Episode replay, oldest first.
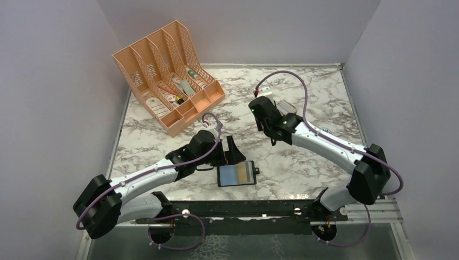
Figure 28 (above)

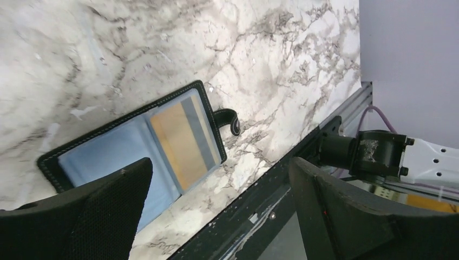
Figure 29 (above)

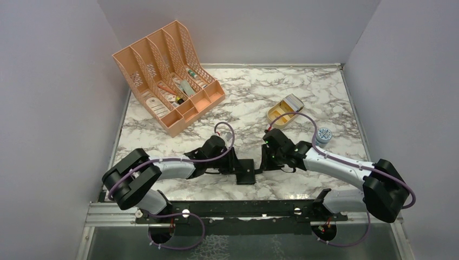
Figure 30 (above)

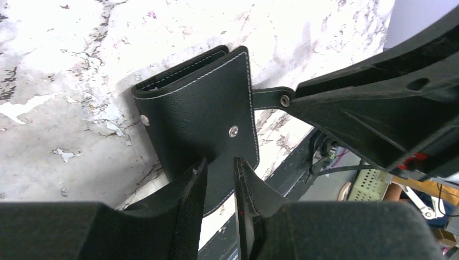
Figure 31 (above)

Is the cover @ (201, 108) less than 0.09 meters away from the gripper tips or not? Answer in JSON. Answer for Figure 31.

{"value": true}

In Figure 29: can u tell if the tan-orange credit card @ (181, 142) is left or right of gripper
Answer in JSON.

{"value": "left"}

